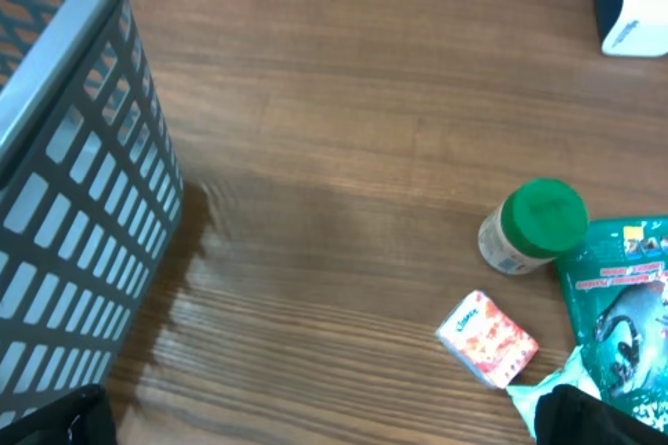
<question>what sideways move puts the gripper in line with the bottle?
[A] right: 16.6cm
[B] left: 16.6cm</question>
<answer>[A] right: 16.6cm</answer>
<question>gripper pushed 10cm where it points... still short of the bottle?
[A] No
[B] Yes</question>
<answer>[B] Yes</answer>
